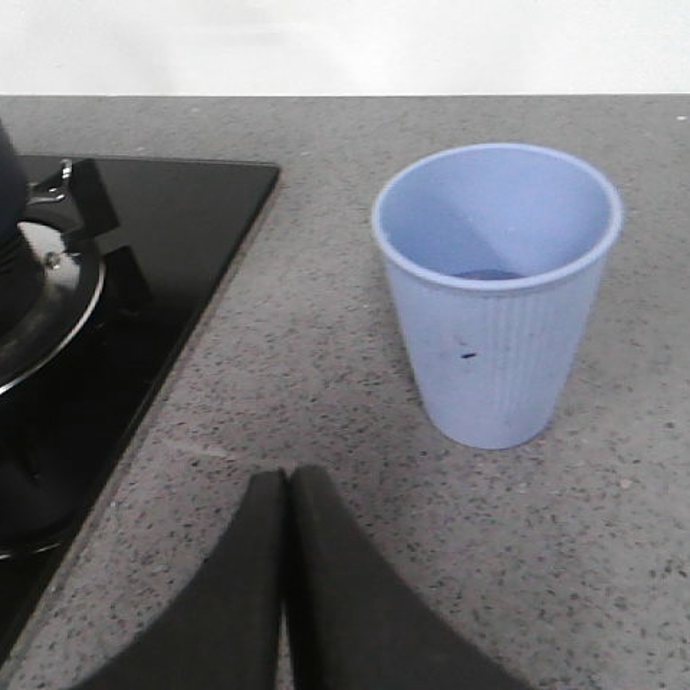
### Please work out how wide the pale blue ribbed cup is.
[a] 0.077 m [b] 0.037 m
[a]

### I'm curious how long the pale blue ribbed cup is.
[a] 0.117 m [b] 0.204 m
[a]

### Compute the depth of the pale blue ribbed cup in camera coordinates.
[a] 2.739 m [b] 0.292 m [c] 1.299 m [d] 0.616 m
[b]

